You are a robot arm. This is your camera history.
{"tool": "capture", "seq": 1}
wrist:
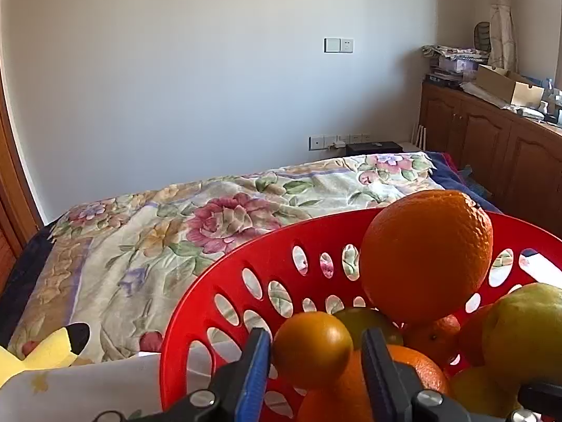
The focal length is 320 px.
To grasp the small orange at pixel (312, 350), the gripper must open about 2.9 centimetres.
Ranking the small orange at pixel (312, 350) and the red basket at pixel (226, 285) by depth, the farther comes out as the red basket.
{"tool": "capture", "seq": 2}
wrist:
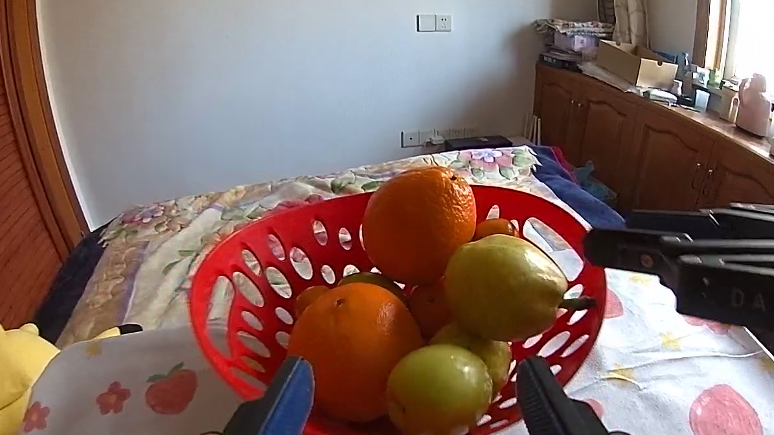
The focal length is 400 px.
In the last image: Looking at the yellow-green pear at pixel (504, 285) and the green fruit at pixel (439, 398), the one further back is the yellow-green pear.
